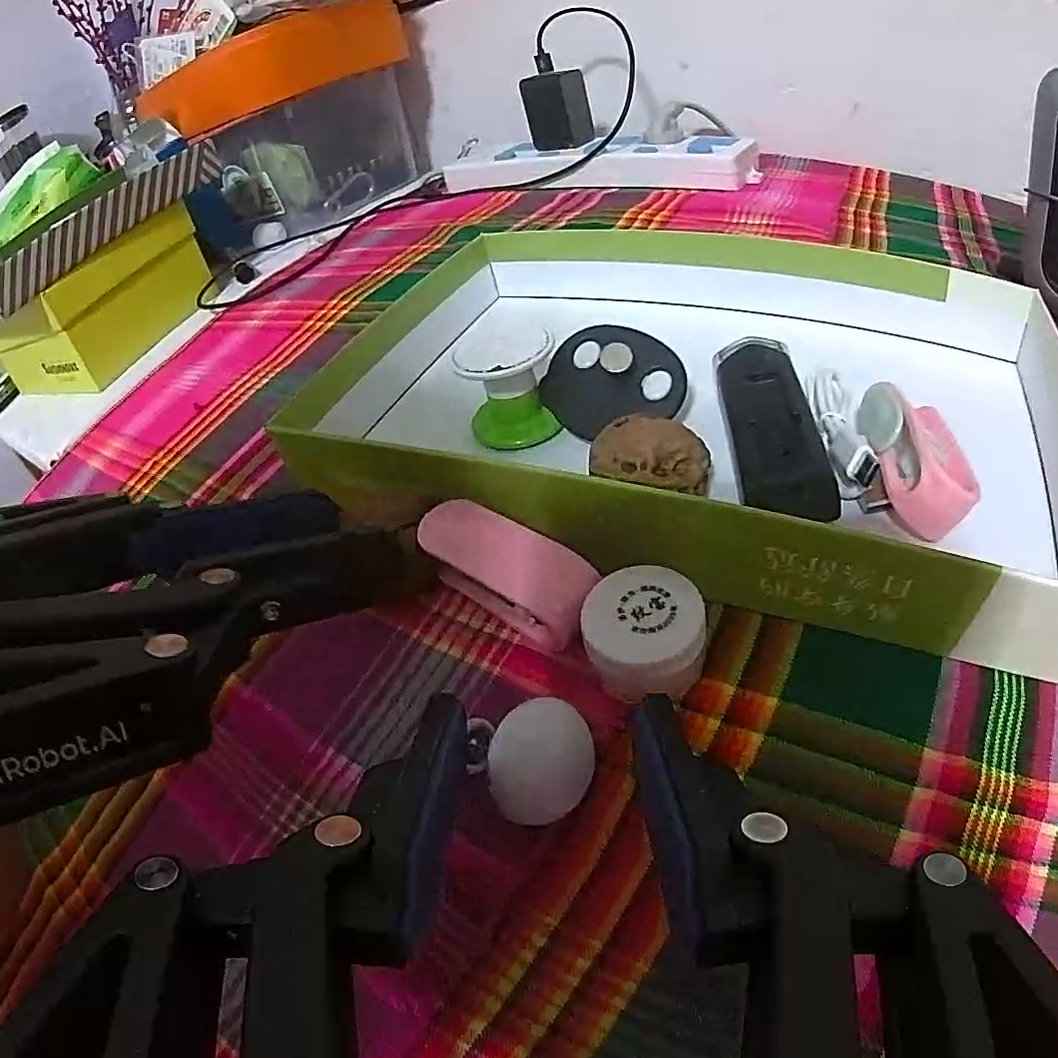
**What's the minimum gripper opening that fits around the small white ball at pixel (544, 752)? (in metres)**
0.021m

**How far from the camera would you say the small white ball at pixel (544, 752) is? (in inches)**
4.5in

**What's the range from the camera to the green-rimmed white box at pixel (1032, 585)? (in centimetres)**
9.4cm

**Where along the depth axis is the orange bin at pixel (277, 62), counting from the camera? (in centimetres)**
34.6cm

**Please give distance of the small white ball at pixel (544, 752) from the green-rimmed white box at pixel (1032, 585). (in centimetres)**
10.5cm

